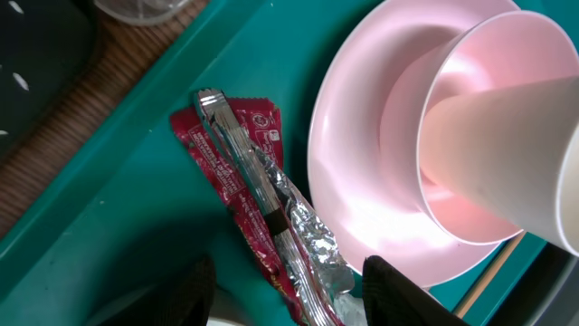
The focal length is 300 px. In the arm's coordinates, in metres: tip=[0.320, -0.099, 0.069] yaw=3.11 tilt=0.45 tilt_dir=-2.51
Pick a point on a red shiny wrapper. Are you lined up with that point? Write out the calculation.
Red shiny wrapper: at (244, 181)
Going straight down, the gripper lands at: (252, 217)
Offset right in the image ≈ -0.004 m
Offset up in the image ≈ 0.017 m
Image right, in the arm's axes = (cos(yaw), sin(yaw)) = (cos(3.11), sin(3.11)) = (-1.000, 0.032)
Image up, in the arm's axes = (-sin(yaw), cos(yaw)) = (-0.032, -1.000)
Move = offset right × image right + offset up × image up = -0.004 × (-1.000, 0.032) + 0.017 × (-0.032, -1.000) = (0.003, -0.017) m
Goal = tip + move = (0.320, -0.099) + (0.003, -0.017) = (0.323, -0.116) m
Distance to move = √(0.003² + (-0.017)²) = 0.017 m
Lined up (within 0.02 m)? 0.017 < 0.02, so yes
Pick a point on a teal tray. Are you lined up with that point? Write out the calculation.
Teal tray: at (136, 181)
Going straight down, the gripper lands at: (252, 217)
Offset right in the image ≈ -0.052 m
Offset up in the image ≈ 0.014 m
Image right, in the arm's axes = (cos(yaw), sin(yaw)) = (cos(3.11), sin(3.11)) = (-1.000, 0.032)
Image up, in the arm's axes = (-sin(yaw), cos(yaw)) = (-0.032, -1.000)
Move = offset right × image right + offset up × image up = -0.052 × (-1.000, 0.032) + 0.014 × (-0.032, -1.000) = (0.052, -0.016) m
Goal = tip + move = (0.320, -0.099) + (0.052, -0.016) = (0.372, -0.115) m
Distance to move = √(0.052² + (-0.016)²) = 0.054 m
Lined up (within 0.02 m)? 0.054 ≥ 0.02, so no
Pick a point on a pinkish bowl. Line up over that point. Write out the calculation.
Pinkish bowl: at (404, 129)
Going straight down, the gripper lands at: (252, 217)
Offset right in the image ≈ 0.076 m
Offset up in the image ≈ 0.041 m
Image right, in the arm's axes = (cos(yaw), sin(yaw)) = (cos(3.11), sin(3.11)) = (-1.000, 0.032)
Image up, in the arm's axes = (-sin(yaw), cos(yaw)) = (-0.032, -1.000)
Move = offset right × image right + offset up × image up = 0.076 × (-1.000, 0.032) + 0.041 × (-0.032, -1.000) = (-0.077, -0.039) m
Goal = tip + move = (0.320, -0.099) + (-0.077, -0.039) = (0.243, -0.138) m
Distance to move = √((-0.077)² + (-0.039)²) = 0.086 m
Lined up before the move (within 0.02 m)? 0.086 ≥ 0.02, so no
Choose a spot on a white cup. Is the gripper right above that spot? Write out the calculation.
White cup: at (534, 163)
Going straight down, the gripper lands at: (252, 217)
Offset right in the image ≈ 0.094 m
Offset up in the image ≈ 0.032 m
Image right, in the arm's axes = (cos(yaw), sin(yaw)) = (cos(3.11), sin(3.11)) = (-1.000, 0.032)
Image up, in the arm's axes = (-sin(yaw), cos(yaw)) = (-0.032, -1.000)
Move = offset right × image right + offset up × image up = 0.094 × (-1.000, 0.032) + 0.032 × (-0.032, -1.000) = (-0.095, -0.029) m
Goal = tip + move = (0.320, -0.099) + (-0.095, -0.029) = (0.225, -0.128) m
Distance to move = √((-0.095)² + (-0.029)²) = 0.099 m
Lined up (within 0.02 m)? 0.099 ≥ 0.02, so no
